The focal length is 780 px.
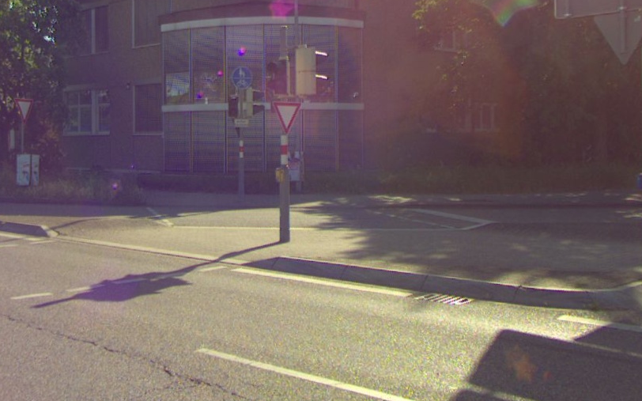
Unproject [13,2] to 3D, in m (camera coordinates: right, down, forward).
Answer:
(-12.21, -7.63, 29.52)

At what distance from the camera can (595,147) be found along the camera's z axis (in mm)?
36450

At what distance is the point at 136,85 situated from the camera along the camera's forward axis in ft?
111

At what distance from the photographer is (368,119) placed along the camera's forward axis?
112 feet

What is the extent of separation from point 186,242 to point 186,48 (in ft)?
67.4

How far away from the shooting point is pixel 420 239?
1300cm

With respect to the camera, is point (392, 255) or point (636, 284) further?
point (392, 255)

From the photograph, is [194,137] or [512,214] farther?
[194,137]

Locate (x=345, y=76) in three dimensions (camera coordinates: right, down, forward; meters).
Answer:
(0.91, -4.76, 31.98)

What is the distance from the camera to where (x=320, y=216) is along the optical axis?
17.0m

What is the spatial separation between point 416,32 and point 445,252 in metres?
23.5

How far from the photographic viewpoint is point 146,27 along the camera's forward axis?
33.2 m

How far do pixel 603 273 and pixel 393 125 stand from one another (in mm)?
26420

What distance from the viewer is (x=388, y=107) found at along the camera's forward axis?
35.2 metres

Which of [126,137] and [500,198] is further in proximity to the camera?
[126,137]

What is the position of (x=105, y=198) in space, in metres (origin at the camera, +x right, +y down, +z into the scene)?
(-5.62, 0.00, 20.17)

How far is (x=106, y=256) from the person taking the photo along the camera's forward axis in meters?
10.2

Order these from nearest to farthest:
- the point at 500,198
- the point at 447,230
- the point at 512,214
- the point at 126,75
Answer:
1. the point at 447,230
2. the point at 512,214
3. the point at 500,198
4. the point at 126,75

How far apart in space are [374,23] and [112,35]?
11.7 meters

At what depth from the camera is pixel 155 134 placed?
33.2 meters

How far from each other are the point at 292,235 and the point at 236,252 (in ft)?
7.90

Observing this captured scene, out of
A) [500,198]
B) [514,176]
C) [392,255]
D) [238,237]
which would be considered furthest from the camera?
[514,176]

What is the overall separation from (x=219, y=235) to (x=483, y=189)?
1472 centimetres
